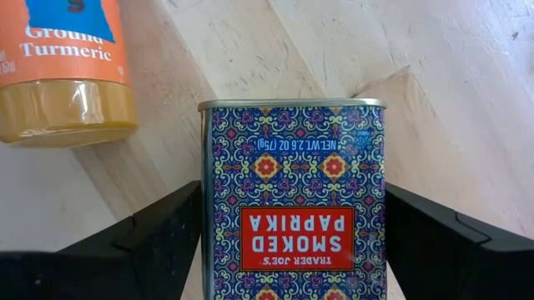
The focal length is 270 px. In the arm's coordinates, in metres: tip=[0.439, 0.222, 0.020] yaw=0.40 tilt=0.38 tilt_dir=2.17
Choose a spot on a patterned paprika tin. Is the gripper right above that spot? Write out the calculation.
Patterned paprika tin: pixel (291, 192)
Where the gripper would land: (291, 195)
Error right in the picture ≈ -0.001 m
Error up in the picture ≈ 0.004 m
Picture right, in the arm's axes = (cos(yaw), sin(yaw)) = (cos(0.40), sin(0.40)) = (0.921, 0.389)
Picture up, in the arm's axes = (-sin(yaw), cos(yaw)) = (-0.389, 0.921)
Move = error right × picture right + error up × picture up = -0.001 × (0.921, 0.389) + 0.004 × (-0.389, 0.921) = (-0.002, 0.003) m
New position = tip + move = (0.439, 0.222) + (-0.002, 0.003) = (0.437, 0.225) m
Distance to move = √((-0.002)² + 0.003²) = 0.004 m
Lined up (within 0.02 m)? 0.004 < 0.02, so yes
